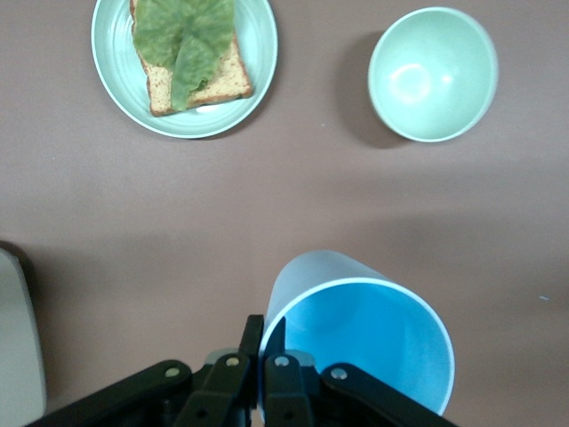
Q1. I want to know how far point (470, 296) is from the camera.
1: 32.2 inches
2: 18.1 inches
3: 57.5 inches
4: 102.6 inches
A1. 2

Q2. How far are point (405, 270) and point (19, 282) from each other?
1: 8.6 inches
2: 18.7 inches
A2. 2

Q3. Identify whichever of point (405, 270) and point (223, 391) lies farther from the camera.
1: point (223, 391)
2: point (405, 270)
A3. 2

Q4. Estimate the camera's range to point (515, 108).
1: 16.6 inches
2: 30.9 inches
A4. 1

Q5. Find the depth of point (416, 133).
1: 15.3 inches
2: 28.0 inches
3: 51.3 inches
A5. 1

Q6. How far does point (289, 140) lie from the point of view of this shot?
1: 16.4 inches
2: 8.8 inches
3: 30.7 inches
4: 4.7 inches
A6. 1

Q7. depth of point (19, 282)
1: 31.1 inches
2: 15.9 inches
A7. 2

